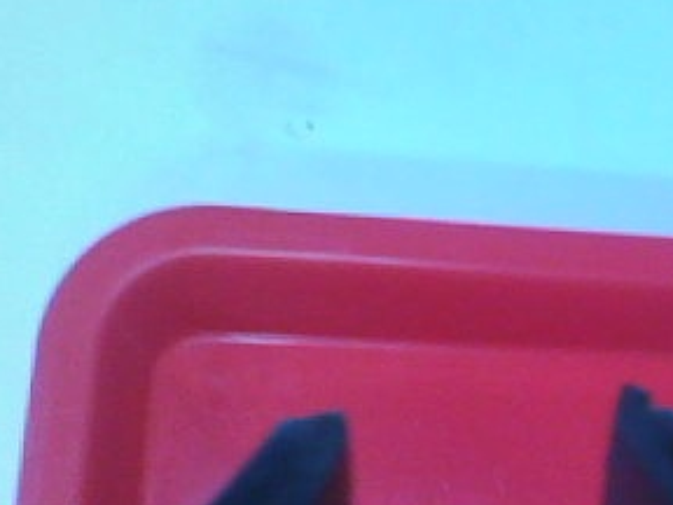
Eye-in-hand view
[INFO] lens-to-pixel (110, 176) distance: 12.4 in
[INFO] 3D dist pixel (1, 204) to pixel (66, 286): 1.9 in
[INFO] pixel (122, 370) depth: 10.9 in
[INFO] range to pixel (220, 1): 13.2 in
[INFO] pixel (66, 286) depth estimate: 10.7 in
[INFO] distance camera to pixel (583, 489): 11.7 in
